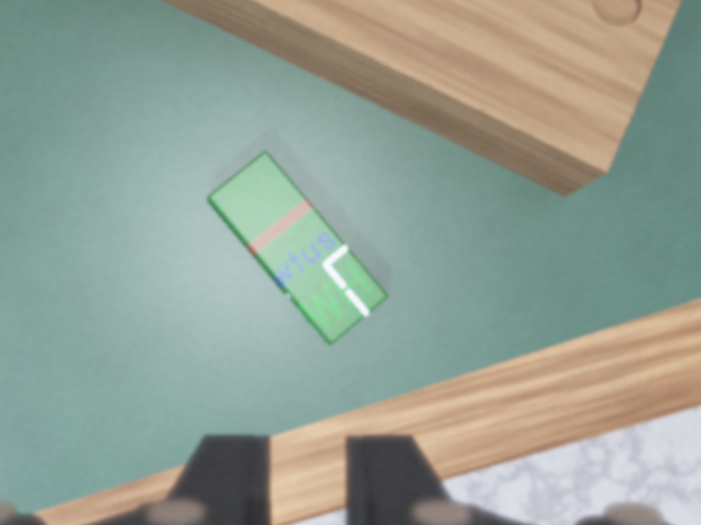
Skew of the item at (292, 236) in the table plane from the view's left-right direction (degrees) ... 50 deg
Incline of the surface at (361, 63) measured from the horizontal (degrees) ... 89 deg
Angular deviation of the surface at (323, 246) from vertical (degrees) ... 90 deg
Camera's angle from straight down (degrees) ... 11 deg
